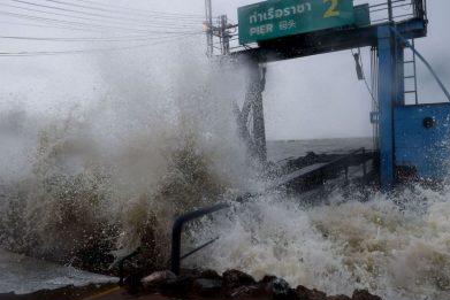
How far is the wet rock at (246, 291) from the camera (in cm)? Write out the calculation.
Opposite edges: (231, 292), (259, 288)
Actual span ≈ 30.3 cm
Span in the image = sqrt((259 - 231)^2 + (292 - 288)^2) = 28 px
Focal length ≈ 390 px
Distance from the camera = focal length * actual span / span in the image = 390 * 30.3 / 28 = 422.0 cm
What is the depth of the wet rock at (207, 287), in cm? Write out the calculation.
Opposite edges: (193, 286), (222, 288)
Actual span ≈ 32.7 cm
Span in the image = sqrt((222 - 193)^2 + (288 - 286)^2) = 29 px
Distance from the camera = focal length * actual span / span in the image = 390 * 32.7 / 29 = 439.8 cm
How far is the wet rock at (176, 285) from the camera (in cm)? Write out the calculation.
Opposite edges: (160, 286), (192, 286)
Actual span ≈ 36.2 cm
Span in the image = 192 - 160 = 32 px
Distance from the camera = focal length * actual span / span in the image = 390 * 36.2 / 32 = 441.2 cm
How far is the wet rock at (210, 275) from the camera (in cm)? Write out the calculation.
Opposite edges: (200, 274), (221, 276)
Actual span ≈ 26.0 cm
Span in the image = sqrt((221 - 200)^2 + (276 - 274)^2) = 21 px
Distance from the camera = focal length * actual span / span in the image = 390 * 26.0 / 21 = 482.9 cm
